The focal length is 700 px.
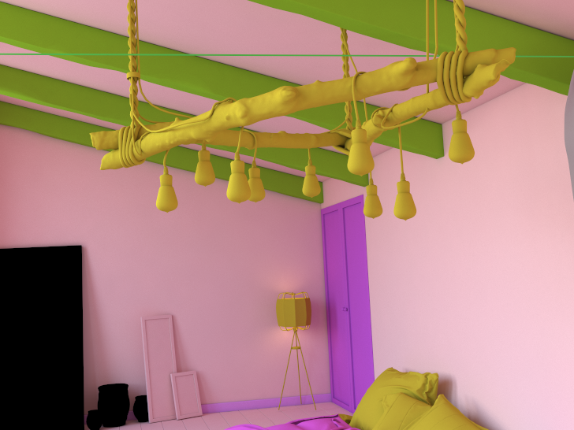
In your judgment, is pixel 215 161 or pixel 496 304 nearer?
pixel 496 304

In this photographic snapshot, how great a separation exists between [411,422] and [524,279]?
4.92 ft

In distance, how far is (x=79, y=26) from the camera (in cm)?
535

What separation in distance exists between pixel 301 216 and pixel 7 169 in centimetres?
382

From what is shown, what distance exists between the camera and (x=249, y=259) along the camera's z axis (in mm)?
9241

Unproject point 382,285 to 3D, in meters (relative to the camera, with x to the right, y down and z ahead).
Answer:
(1.01, 0.75, 7.43)

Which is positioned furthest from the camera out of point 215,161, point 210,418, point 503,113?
point 215,161

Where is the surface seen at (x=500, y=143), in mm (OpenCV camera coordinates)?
(1550, -519, 5120)

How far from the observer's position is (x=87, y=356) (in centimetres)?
864

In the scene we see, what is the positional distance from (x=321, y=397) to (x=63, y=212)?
412 centimetres

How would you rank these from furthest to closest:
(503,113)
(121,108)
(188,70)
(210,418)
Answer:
1. (210,418)
2. (121,108)
3. (188,70)
4. (503,113)

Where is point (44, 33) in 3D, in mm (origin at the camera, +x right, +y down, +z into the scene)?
(-1849, -1386, 5283)

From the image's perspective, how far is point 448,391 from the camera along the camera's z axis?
19.8ft

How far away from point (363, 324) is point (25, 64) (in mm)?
4583

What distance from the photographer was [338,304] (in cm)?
897

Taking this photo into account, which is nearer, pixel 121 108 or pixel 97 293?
pixel 121 108

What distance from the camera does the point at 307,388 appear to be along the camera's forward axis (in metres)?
9.26

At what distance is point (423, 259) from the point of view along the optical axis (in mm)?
6433

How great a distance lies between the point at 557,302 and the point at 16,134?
22.3 ft

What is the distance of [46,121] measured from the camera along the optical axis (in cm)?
866

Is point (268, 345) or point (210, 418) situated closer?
point (210, 418)

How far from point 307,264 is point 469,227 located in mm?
4045

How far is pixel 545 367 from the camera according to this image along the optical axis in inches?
184
